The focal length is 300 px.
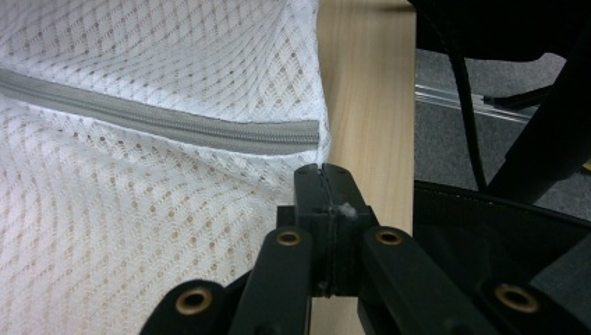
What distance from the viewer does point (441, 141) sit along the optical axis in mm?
1008

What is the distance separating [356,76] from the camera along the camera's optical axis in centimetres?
18.0

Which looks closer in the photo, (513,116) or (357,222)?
(357,222)

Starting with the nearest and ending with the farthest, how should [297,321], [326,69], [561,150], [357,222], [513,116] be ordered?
[297,321] < [357,222] < [326,69] < [561,150] < [513,116]

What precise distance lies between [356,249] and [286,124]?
0.245 feet

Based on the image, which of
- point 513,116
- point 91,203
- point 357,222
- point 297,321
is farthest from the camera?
point 513,116

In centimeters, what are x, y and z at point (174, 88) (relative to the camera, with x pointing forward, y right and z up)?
(15.8, -6.3, 4.1)

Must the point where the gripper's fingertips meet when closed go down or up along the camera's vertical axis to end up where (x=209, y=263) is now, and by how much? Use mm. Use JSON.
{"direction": "down", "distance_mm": 23}

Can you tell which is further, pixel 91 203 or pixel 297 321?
pixel 91 203

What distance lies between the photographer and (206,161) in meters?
0.124

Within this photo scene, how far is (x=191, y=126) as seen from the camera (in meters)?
0.138

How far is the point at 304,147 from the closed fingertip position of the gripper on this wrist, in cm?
2.2

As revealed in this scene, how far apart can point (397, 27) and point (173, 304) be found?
0.218 meters

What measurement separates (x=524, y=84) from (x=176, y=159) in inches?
52.64

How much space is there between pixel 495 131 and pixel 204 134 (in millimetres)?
1139

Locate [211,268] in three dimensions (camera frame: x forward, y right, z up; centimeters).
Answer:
(9.7, -2.7, -3.2)

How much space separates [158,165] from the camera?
0.122 metres

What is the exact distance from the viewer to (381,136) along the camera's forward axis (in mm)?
157

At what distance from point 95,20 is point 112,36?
1.4 centimetres

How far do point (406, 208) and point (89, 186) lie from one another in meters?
0.129

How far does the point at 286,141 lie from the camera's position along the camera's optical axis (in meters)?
0.129

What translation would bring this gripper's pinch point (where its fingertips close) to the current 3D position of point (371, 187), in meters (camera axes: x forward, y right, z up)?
(0.026, 0.025, -0.002)

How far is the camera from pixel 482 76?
1098 millimetres

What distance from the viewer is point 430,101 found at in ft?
3.635

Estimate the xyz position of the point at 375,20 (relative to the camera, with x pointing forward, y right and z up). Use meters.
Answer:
(0.211, 0.056, 0.103)

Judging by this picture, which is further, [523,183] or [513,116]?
[513,116]

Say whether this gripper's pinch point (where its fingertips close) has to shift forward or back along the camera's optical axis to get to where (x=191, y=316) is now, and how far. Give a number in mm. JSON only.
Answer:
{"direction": "back", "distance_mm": 62}
